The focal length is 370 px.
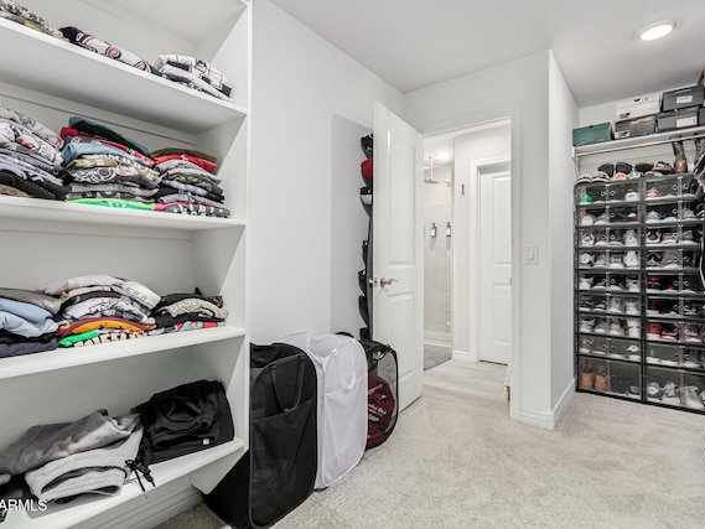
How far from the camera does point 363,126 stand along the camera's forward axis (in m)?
2.65

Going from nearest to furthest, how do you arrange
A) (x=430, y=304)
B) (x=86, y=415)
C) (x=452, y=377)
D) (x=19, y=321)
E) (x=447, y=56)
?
(x=19, y=321)
(x=86, y=415)
(x=447, y=56)
(x=452, y=377)
(x=430, y=304)

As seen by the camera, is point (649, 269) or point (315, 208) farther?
point (649, 269)

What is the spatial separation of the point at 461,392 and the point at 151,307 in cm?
258

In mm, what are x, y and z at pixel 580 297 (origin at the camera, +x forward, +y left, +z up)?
(3203, -1963, -288)

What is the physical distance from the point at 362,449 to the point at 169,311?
1.25 metres

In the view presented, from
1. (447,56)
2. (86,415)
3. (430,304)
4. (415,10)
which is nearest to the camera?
(86,415)

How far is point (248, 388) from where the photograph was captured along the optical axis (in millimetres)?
1400

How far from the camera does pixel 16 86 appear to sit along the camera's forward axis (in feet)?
3.93

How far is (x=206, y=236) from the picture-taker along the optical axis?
1575 mm

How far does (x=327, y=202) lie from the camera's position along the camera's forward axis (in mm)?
2361

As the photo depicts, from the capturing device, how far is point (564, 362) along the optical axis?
2.81m

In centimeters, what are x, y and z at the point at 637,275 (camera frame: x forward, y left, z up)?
(300, -230, -9)

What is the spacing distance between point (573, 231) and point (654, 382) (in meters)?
1.31

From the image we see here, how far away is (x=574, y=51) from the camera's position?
2437 millimetres

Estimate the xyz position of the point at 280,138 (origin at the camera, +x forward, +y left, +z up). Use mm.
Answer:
(2038, 391, 688)

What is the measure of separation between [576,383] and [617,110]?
7.52 ft

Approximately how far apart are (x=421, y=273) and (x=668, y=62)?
222 centimetres

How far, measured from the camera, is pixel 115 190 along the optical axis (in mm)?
1173

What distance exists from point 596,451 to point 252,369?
6.45ft

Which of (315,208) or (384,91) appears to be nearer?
(315,208)

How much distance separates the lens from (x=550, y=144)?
244 cm
